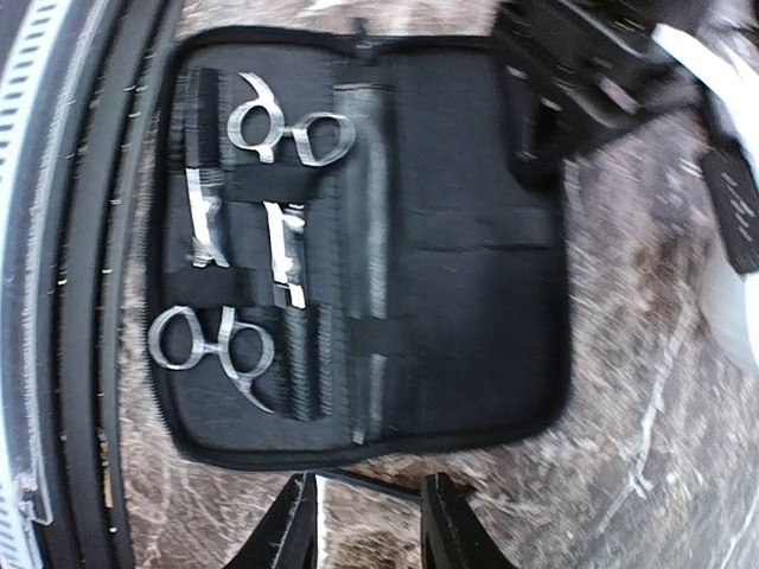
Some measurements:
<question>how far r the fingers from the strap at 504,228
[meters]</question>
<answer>That's about 0.147 meters.</answer>
